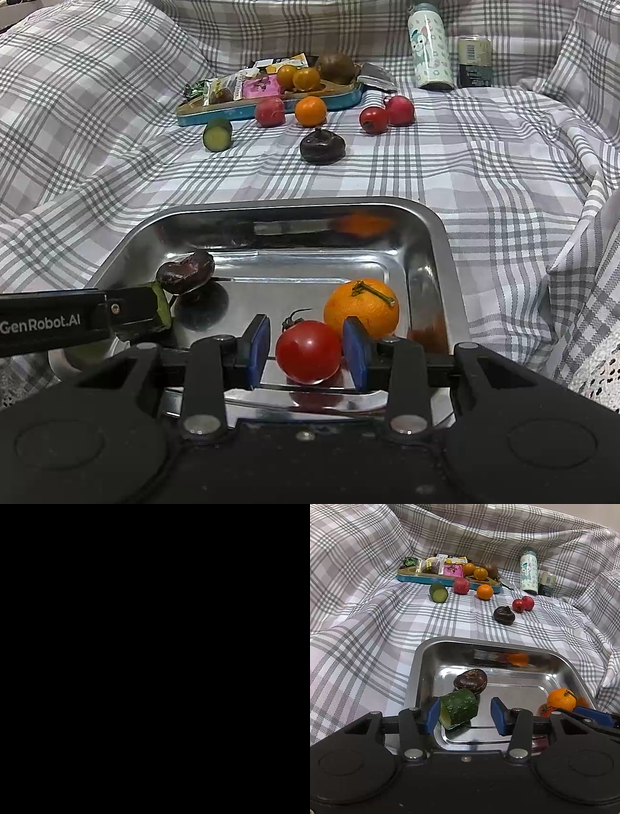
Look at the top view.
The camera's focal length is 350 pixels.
Query: Camera distance of the spot at column 474, row 81 in centimeters? No need to be exact.
Result: Somewhere near 48 cm.
Query: Calculate the distance from the steel tray @ column 435, row 258 to the red tomato @ column 308, row 350. In centimeters, please. No need to be exact.
Result: About 10 cm.
Query: need distance the spot at column 415, row 304 to the spot at column 502, row 182
In centimeters, please. No need to be exact.
Result: 15 cm
